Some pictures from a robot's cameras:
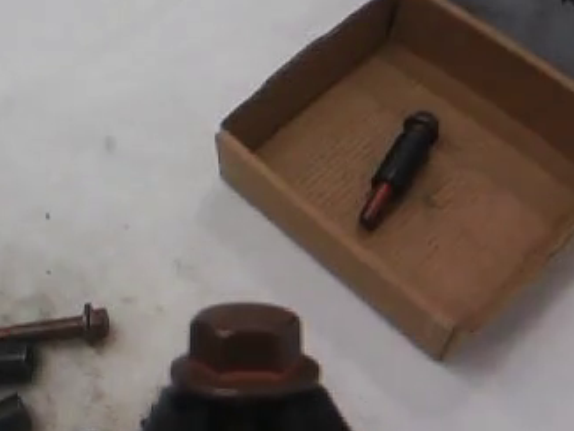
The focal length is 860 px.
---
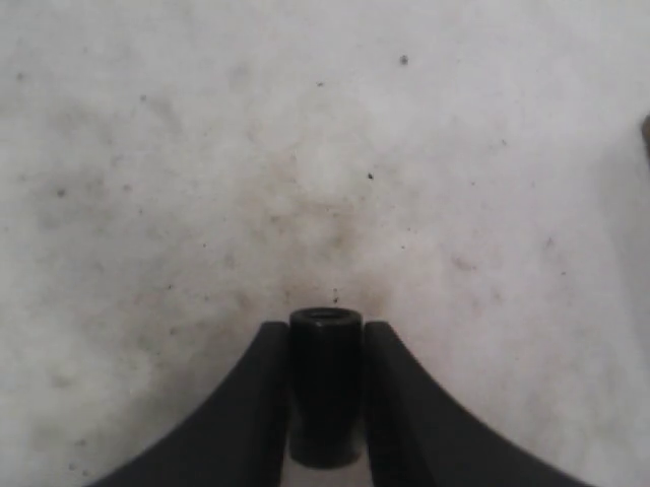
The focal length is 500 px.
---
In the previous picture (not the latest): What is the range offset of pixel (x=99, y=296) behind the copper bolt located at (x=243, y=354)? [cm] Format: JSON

{"value_cm": 31.4}

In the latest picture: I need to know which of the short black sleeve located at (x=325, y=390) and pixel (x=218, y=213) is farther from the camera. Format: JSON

{"value": "pixel (x=218, y=213)"}

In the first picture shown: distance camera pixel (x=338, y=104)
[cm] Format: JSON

{"value_cm": 49.4}

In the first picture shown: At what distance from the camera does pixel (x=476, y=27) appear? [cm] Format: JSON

{"value_cm": 47.6}

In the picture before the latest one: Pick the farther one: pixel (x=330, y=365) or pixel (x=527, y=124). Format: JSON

{"value": "pixel (x=527, y=124)"}

